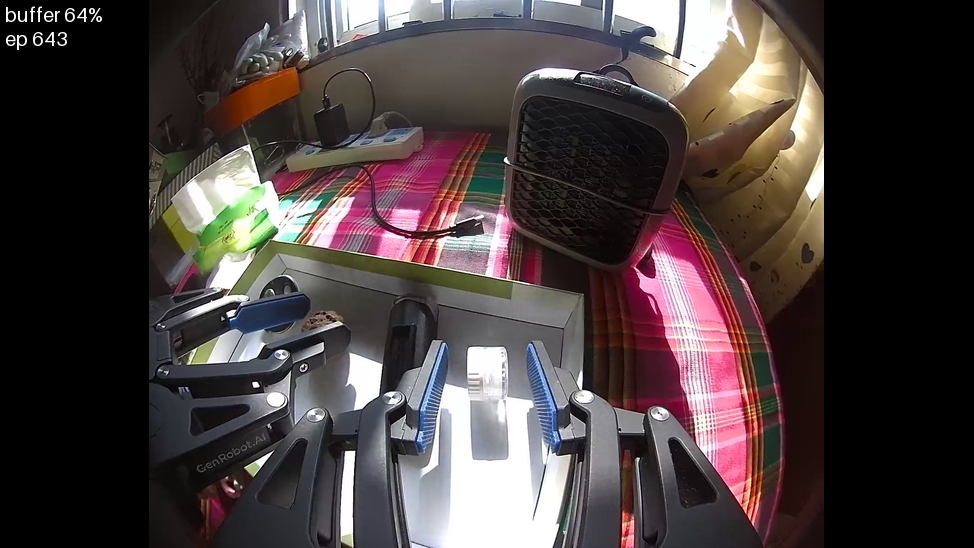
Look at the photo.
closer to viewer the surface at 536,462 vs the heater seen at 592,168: the surface at 536,462
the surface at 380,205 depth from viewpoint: 9.5 inches
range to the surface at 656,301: 6.6 inches
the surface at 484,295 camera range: 5.7 inches
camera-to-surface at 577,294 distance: 5.0 inches
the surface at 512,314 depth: 5.9 inches
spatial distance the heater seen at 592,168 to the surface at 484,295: 3.8 inches
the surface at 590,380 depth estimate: 5.3 inches
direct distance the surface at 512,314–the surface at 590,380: 2.4 inches
